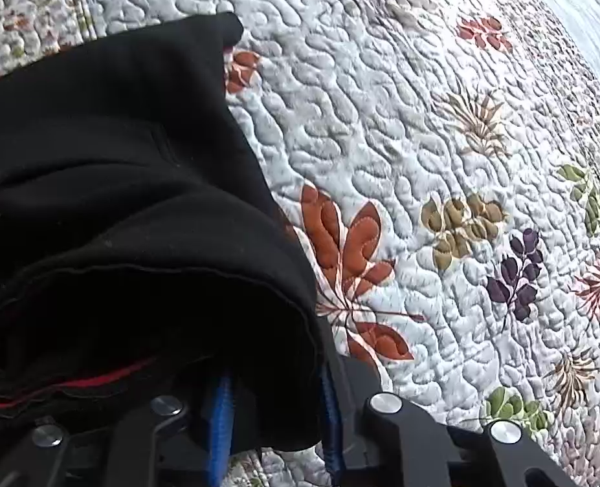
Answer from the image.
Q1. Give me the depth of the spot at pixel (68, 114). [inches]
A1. Approximately 9.3 in.

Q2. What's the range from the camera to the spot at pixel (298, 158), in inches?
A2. Approximately 11.4 in.

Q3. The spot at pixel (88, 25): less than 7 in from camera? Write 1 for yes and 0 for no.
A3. 0

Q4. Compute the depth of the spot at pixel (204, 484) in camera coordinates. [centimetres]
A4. Approximately 6.1 cm.

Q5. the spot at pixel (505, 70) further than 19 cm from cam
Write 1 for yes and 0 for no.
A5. 1

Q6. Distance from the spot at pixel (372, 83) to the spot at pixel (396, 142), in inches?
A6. Approximately 2.3 in.

